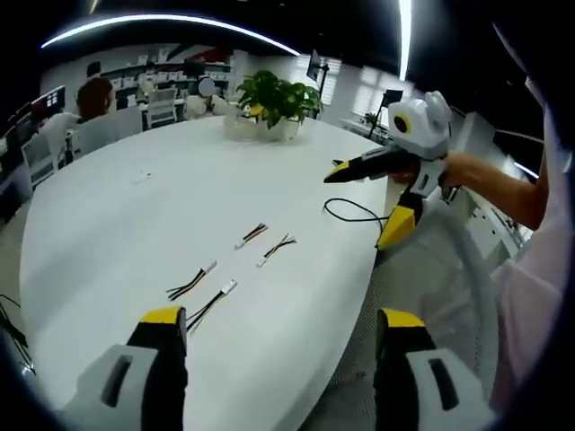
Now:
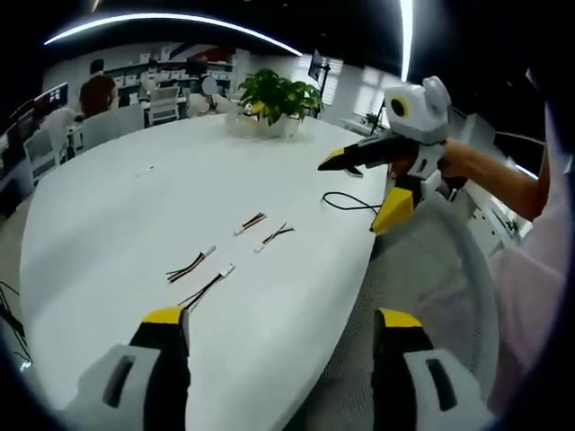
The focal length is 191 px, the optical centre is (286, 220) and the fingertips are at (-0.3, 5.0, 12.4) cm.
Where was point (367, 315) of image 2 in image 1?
[371, 324]
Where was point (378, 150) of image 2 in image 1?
[381, 163]
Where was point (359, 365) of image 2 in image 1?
[365, 371]
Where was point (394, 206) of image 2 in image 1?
[398, 225]
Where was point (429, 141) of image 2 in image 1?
[431, 156]
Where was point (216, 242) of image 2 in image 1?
[216, 256]
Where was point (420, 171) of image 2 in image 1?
[421, 187]
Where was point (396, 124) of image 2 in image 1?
[399, 139]
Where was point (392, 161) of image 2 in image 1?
[394, 172]
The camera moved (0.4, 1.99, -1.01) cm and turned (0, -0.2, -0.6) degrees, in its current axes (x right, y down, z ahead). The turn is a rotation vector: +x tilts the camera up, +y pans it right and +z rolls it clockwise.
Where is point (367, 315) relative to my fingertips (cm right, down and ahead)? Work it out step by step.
In image 1: (371, 324)
Lens distortion: too large to triangulate
Depth ≈ 23.8 cm
Right of the camera ≈ 11.9 cm
Down from the camera ≈ 14.0 cm
Offset = (right, down, depth) - fingertips = (11.9, 14.0, 23.8) - (-0.3, 5.0, 12.4) = (12.2, 9.0, 11.4) cm
Would the fingertips close on that exact spot? no
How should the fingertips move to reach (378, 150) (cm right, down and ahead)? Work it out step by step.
In image 1: (381, 163)
Lens distortion: too large to triangulate
Depth ≈ 20.7 cm
Right of the camera ≈ 11.6 cm
Down from the camera ≈ -8.9 cm
Offset = (right, down, depth) - fingertips = (11.6, -8.9, 20.7) - (-0.3, 5.0, 12.4) = (11.9, -13.9, 8.3) cm
Would the fingertips close on that exact spot? no
